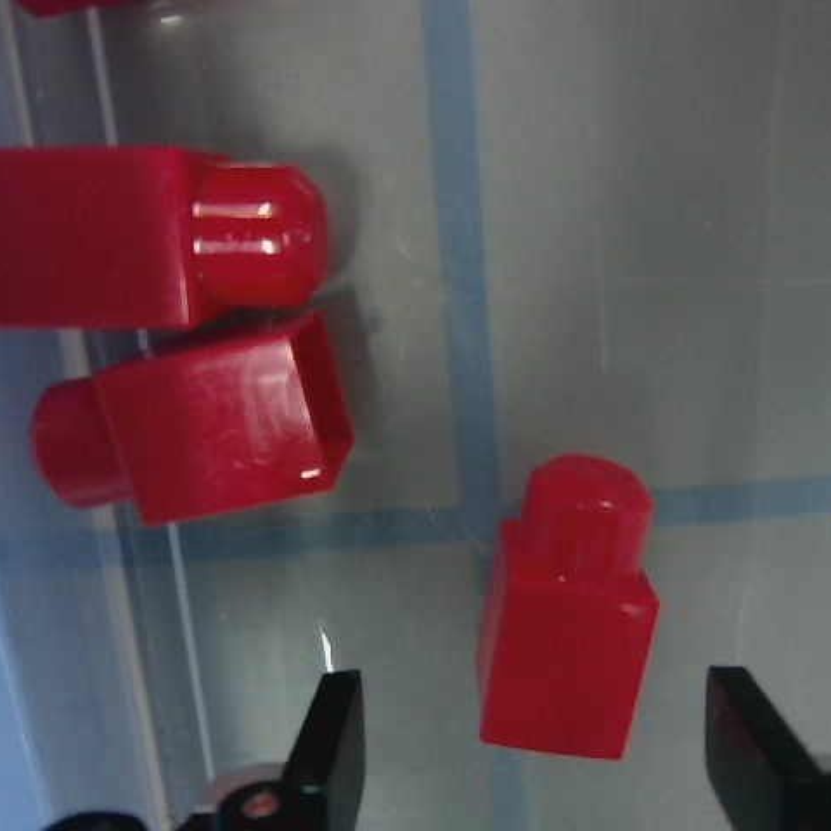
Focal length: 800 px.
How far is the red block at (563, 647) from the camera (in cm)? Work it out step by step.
Actual span ≈ 6.0 cm
Endpoints: (543, 750), (601, 459)
Span in the image = √((601 − 543)² + (750 − 459)²) = 297 px
Distance from the camera = focal length × actual span / span in the image = 800 × 6.0 / 297 = 16.2 cm
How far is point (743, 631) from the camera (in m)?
0.203
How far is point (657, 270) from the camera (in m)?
0.179
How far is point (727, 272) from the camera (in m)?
0.180
